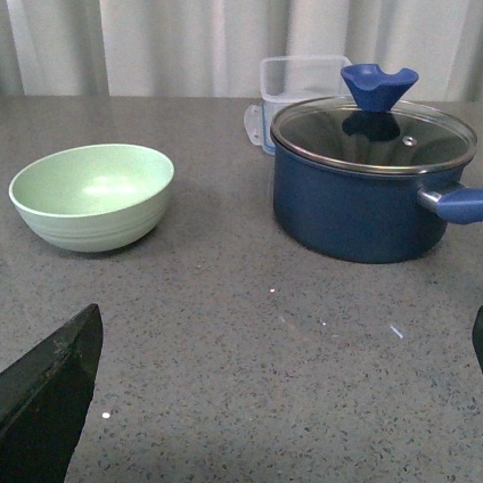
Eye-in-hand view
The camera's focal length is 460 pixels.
In the real world, how wide is the green bowl, in mm? Digits only. 120
